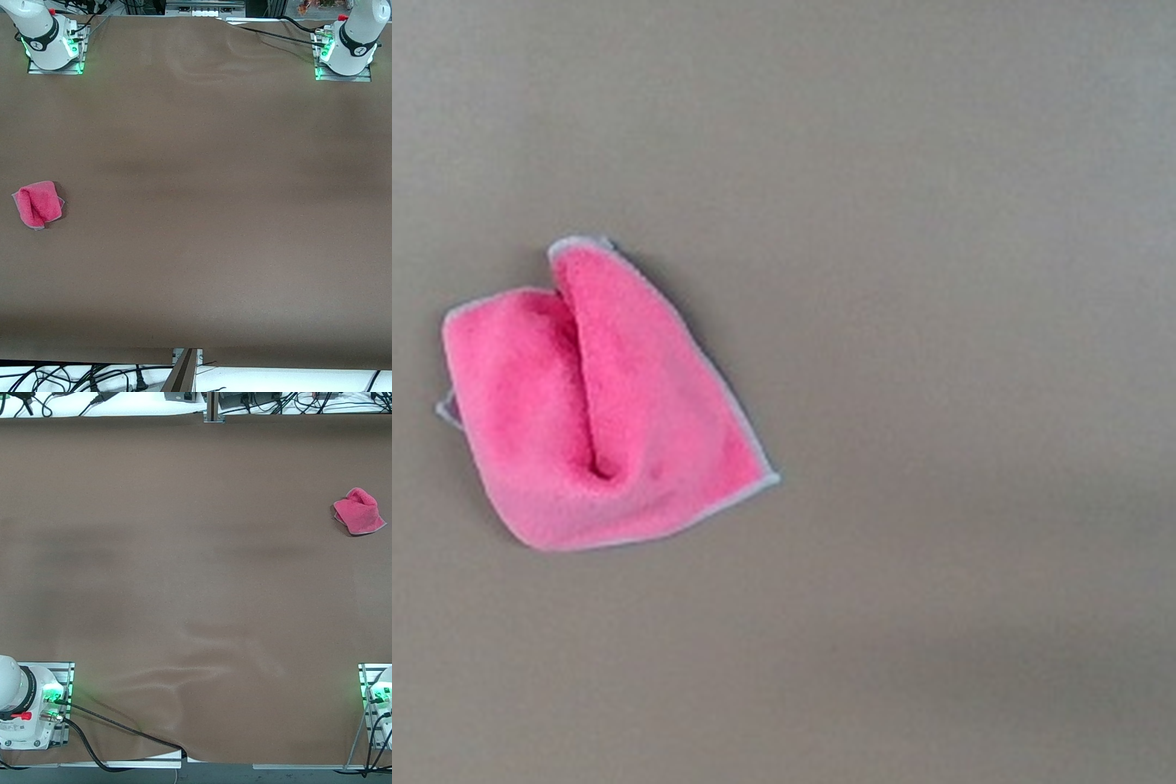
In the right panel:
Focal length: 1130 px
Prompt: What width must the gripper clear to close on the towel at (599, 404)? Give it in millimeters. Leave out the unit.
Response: 119

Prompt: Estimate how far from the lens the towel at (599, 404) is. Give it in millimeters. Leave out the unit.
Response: 512

